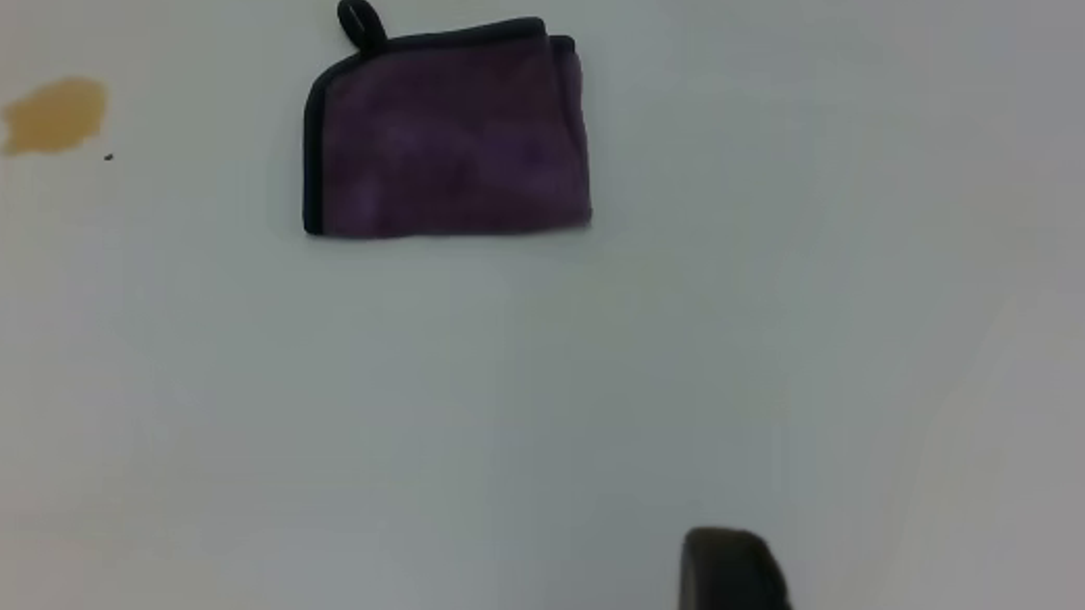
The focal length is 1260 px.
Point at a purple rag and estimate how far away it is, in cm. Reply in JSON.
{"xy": [448, 134], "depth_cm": 57.5}
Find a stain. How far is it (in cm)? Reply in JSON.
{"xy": [59, 115], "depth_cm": 59.7}
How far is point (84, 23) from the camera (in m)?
0.628
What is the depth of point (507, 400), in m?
0.516
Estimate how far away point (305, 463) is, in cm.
50.1
